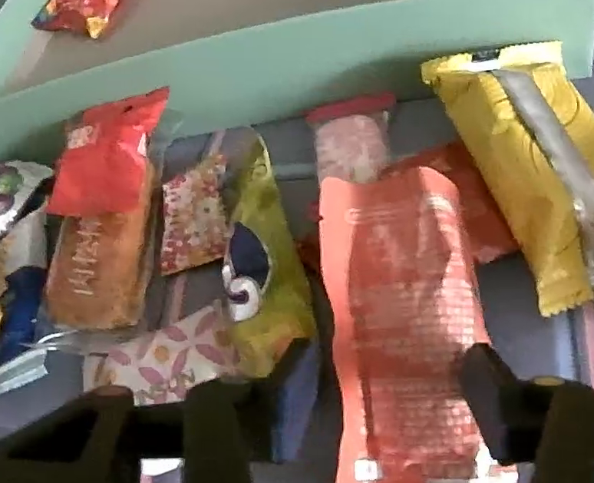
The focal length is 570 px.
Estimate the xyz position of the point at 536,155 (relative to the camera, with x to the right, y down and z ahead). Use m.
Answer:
(0.084, -0.030, 0.187)

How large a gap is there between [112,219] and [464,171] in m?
0.148

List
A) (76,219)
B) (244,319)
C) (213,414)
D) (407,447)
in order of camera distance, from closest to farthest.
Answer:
(213,414) → (407,447) → (244,319) → (76,219)

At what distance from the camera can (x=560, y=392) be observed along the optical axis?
8.2 cm

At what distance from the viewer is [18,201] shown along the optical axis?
28.5cm

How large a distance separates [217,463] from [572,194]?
0.507 feet

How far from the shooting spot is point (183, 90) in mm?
270

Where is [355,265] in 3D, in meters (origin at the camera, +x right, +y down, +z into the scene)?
(0.017, 0.007, 0.165)

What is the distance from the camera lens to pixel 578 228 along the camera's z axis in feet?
0.570

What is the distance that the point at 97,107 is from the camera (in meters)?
0.273

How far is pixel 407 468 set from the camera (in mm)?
138

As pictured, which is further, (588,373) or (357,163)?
(357,163)

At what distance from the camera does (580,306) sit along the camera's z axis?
0.185m

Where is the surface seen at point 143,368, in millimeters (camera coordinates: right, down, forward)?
(-61, 49, 215)

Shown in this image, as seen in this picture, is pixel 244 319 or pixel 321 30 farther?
pixel 321 30

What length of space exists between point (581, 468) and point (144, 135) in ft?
0.748

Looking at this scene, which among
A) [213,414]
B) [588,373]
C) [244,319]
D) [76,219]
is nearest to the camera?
[213,414]

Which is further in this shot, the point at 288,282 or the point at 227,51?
the point at 227,51

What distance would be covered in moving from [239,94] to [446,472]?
7.89 inches

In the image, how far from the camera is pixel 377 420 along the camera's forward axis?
0.147 metres

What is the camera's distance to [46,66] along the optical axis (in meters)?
0.396

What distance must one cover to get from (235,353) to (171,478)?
55 millimetres

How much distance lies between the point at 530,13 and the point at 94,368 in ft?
0.790
